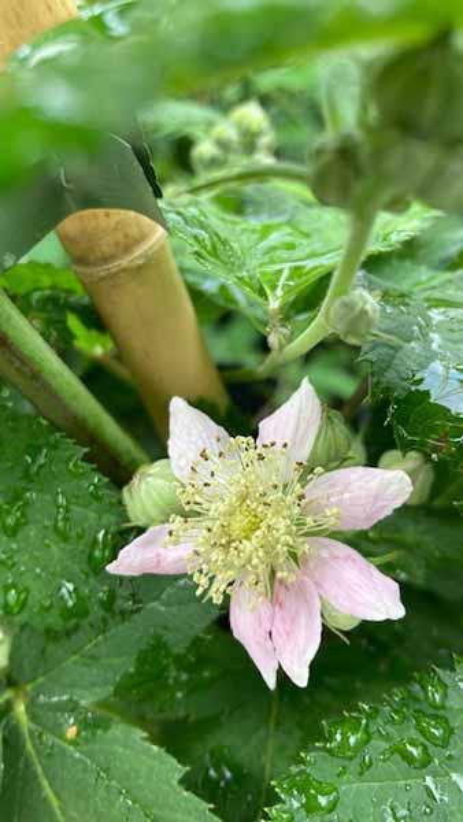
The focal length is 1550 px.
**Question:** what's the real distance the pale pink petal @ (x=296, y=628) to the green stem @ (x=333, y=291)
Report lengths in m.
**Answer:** Approx. 0.043m

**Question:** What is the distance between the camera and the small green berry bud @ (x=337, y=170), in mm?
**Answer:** Approx. 137mm

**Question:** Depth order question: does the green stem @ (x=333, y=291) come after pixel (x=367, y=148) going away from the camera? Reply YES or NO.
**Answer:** YES

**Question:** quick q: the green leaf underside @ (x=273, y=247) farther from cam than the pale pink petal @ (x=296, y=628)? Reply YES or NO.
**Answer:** YES

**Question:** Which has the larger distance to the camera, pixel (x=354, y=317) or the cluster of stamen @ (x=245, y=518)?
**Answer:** The cluster of stamen @ (x=245, y=518)

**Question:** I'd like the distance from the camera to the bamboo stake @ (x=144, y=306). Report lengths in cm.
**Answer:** Approx. 21.2cm

